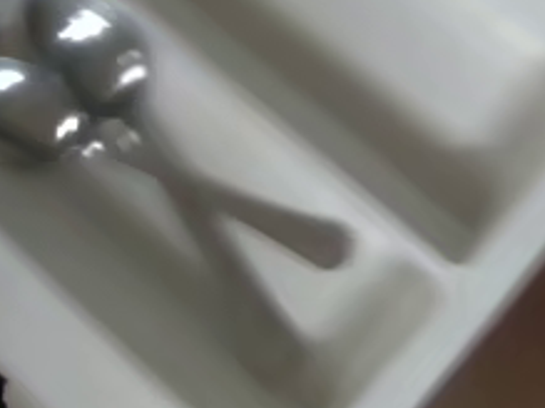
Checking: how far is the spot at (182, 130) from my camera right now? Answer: Looks like 36.8 centimeters.
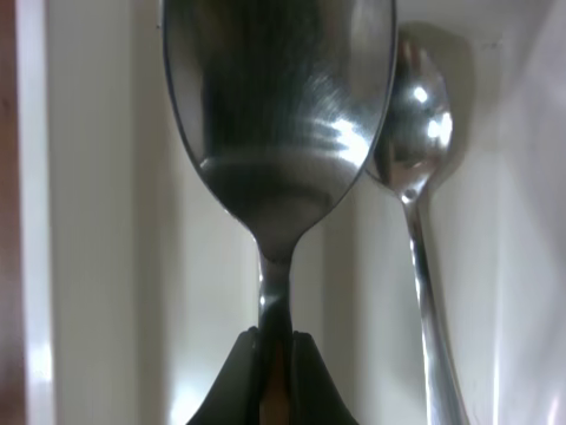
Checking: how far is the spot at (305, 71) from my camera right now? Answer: Looks like 7.8 centimeters.
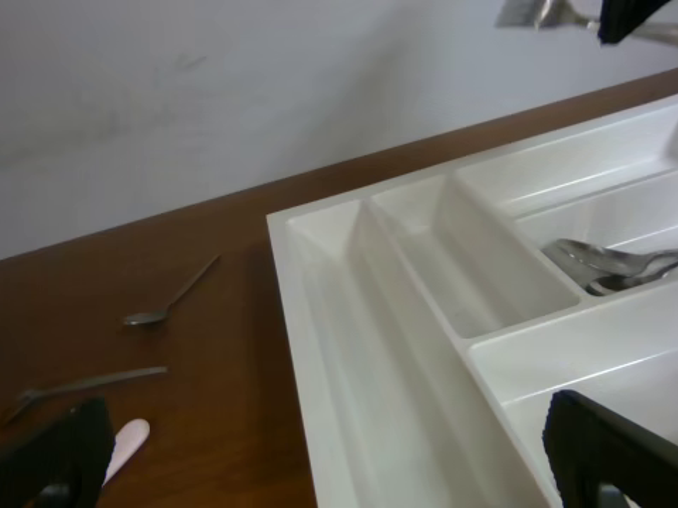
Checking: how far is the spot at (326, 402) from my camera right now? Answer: Looks like 23.6 centimeters.
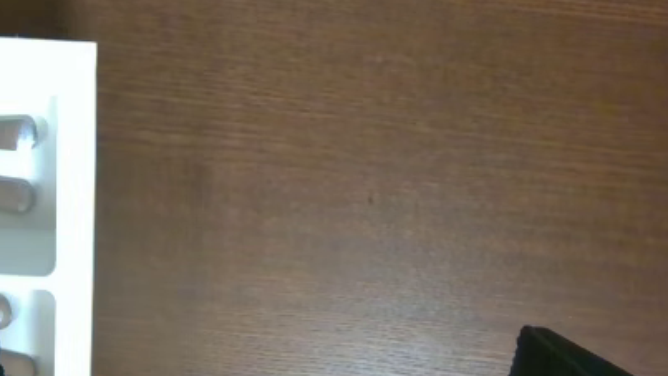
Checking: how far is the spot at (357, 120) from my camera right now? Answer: Looks like 31.4 centimeters.
